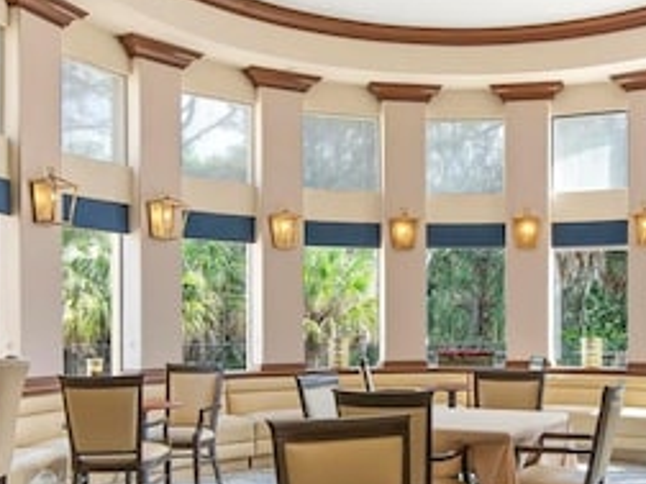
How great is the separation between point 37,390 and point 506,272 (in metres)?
5.04

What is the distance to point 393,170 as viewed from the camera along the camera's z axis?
10.0 metres

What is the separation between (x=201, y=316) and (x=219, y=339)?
1.02 ft

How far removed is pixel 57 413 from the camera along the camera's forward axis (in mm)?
7557

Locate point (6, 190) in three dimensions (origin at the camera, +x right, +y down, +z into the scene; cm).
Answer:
(-253, -39, 773)

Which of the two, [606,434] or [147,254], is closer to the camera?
[606,434]

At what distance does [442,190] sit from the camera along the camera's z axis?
33.2 feet

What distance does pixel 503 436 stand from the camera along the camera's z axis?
4877 mm

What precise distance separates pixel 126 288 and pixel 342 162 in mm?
2780

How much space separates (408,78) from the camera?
978 centimetres

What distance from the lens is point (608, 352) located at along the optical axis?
949 cm

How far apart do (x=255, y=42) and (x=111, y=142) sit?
172cm

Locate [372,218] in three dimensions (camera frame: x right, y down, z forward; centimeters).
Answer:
(59, -25, 1004)

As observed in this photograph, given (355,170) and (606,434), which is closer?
(606,434)

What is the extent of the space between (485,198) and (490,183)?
0.68 ft

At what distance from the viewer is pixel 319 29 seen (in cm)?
950

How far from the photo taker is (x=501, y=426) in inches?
200

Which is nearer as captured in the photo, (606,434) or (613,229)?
(606,434)

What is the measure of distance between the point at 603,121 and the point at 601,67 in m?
0.76

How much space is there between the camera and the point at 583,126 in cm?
982

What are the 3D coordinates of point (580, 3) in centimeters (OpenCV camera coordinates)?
(259, -238, 873)
